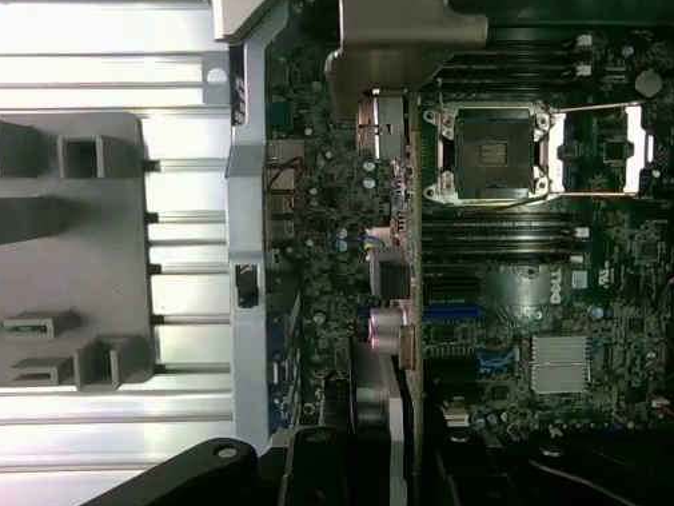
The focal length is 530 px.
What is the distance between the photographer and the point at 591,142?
376mm

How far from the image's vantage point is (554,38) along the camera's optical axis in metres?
0.364

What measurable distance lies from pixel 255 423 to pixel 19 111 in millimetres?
312

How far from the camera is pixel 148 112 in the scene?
1.299 feet

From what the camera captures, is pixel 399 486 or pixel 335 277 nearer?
pixel 399 486

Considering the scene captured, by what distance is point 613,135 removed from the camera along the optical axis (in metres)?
0.376

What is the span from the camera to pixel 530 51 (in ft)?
1.204

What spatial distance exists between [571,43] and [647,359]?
0.246 meters

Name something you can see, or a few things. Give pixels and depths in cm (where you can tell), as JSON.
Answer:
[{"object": "gpu", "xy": [391, 258]}, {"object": "CPU socket", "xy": [490, 150], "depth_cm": 37.7}, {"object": "motherboard", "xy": [530, 297], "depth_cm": 39.2}]

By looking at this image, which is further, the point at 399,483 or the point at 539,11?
the point at 539,11

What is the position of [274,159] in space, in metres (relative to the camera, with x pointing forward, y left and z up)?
(0.352, 0.042, 0.063)

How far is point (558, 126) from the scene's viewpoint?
36.4 centimetres

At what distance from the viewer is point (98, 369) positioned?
0.391 m

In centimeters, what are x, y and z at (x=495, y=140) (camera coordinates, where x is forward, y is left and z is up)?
(37.6, -11.6, 8.2)

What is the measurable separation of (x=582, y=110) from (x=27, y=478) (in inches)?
20.06

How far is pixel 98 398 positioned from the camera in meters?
0.423

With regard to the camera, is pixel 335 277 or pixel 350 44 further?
pixel 335 277

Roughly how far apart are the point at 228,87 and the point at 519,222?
238 mm
